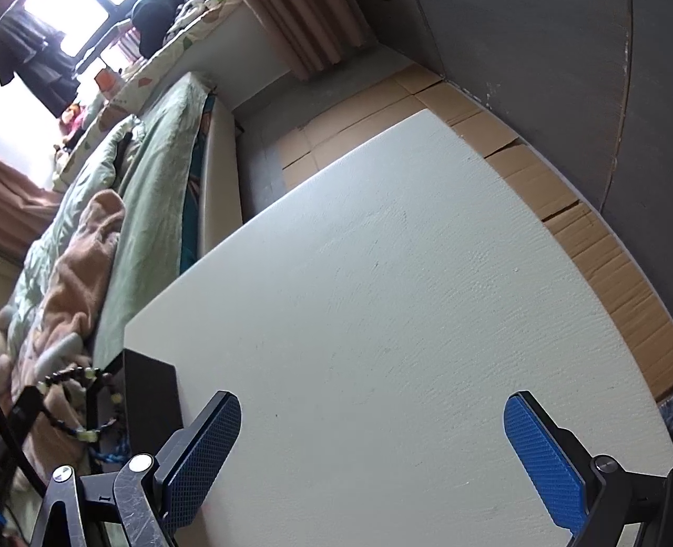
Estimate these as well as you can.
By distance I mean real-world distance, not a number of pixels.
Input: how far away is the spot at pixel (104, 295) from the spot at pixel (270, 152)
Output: approx. 99.2 centimeters
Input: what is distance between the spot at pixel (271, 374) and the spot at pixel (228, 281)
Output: approx. 10.9 centimeters
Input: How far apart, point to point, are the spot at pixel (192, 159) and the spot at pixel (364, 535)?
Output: approx. 97.7 centimeters
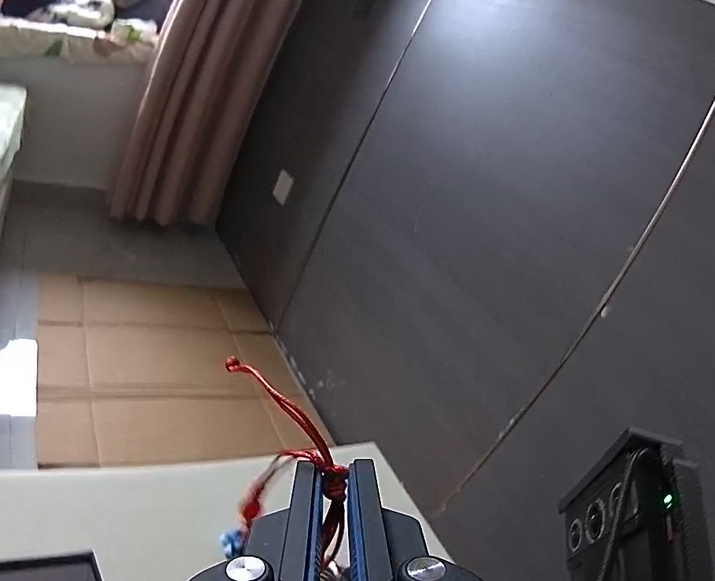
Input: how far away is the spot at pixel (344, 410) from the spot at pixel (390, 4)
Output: approx. 108.4 centimeters
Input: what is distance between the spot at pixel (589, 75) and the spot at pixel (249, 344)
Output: approx. 109.8 centimeters
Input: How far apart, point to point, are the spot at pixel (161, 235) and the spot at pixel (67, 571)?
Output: approx. 159.5 centimeters
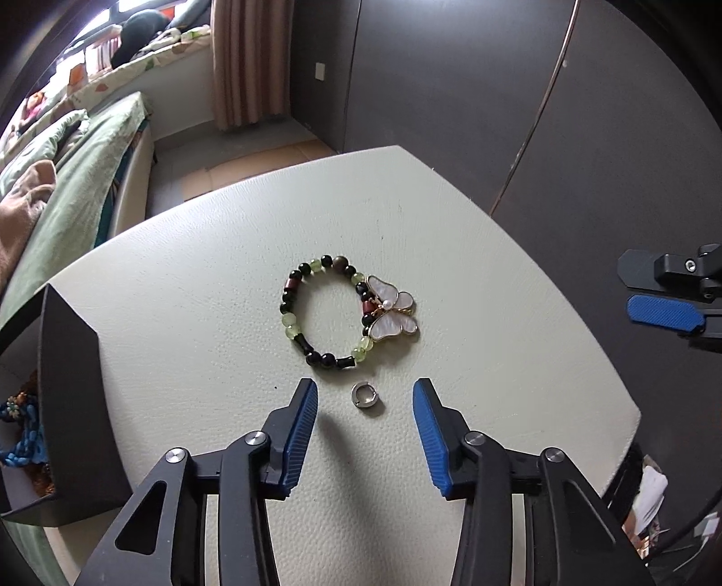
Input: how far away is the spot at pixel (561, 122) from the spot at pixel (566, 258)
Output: approx. 28.2 centimeters
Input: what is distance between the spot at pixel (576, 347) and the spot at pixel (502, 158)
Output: approx. 51.7 centimeters
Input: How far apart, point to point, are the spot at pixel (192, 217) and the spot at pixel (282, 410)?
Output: approx. 18.6 centimeters
